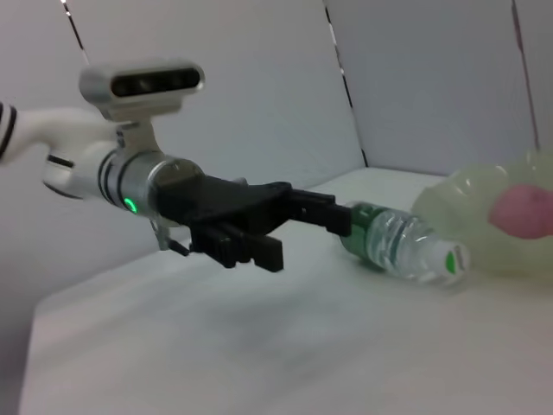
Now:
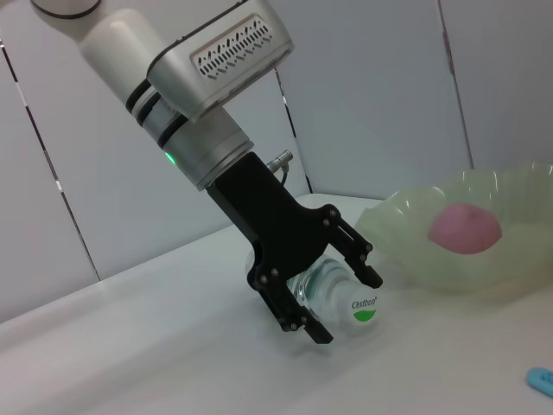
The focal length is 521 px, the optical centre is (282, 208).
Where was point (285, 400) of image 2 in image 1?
[341, 370]
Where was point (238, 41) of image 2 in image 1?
moved
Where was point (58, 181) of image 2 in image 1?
hidden
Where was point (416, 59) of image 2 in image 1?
[485, 34]
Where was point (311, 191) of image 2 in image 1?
[366, 165]
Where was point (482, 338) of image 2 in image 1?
[539, 322]
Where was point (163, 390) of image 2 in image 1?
[226, 352]
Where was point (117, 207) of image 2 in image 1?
hidden
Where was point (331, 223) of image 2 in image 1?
moved
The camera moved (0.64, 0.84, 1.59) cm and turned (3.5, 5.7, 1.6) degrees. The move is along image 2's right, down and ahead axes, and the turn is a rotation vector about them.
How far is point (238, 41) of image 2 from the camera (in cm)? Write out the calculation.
Same point in image 1: it moved, so can't triangulate
Estimated depth ≈ 32.6 cm
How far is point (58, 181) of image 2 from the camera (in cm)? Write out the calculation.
Same point in image 1: hidden, so can't triangulate
Estimated depth ≈ 79.0 cm
